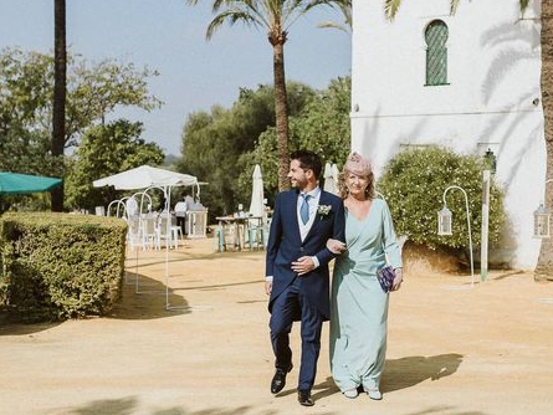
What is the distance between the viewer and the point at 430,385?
822 cm

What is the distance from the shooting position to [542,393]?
309 inches

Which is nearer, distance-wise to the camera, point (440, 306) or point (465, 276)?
point (440, 306)

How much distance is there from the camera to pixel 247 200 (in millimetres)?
41973

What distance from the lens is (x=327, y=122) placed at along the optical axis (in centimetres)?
3873

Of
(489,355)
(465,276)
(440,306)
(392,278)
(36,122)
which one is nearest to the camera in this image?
(392,278)

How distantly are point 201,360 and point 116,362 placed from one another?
2.60 ft

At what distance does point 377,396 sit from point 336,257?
1.10 meters

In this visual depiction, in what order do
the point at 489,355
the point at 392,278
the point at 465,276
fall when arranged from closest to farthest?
the point at 392,278 < the point at 489,355 < the point at 465,276

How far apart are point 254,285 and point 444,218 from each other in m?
3.38

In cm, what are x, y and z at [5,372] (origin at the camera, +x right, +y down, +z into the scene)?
(-236, 143, 877)

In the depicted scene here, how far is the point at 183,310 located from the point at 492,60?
410 inches

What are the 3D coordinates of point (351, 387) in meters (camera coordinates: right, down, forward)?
(0.58, 1.39, 7.75)

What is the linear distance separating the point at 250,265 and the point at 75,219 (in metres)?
9.30

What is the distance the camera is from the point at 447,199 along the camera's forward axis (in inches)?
751

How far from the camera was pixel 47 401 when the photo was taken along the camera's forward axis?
24.8 ft

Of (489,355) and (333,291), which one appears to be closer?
(333,291)

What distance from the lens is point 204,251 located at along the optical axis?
2569cm

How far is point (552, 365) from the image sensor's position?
9167mm

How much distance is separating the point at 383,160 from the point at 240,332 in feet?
38.5

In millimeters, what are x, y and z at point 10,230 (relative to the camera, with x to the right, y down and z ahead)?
(-3087, 265, 11639)

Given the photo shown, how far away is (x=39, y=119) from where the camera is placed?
146 feet

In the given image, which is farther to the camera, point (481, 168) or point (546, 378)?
point (481, 168)
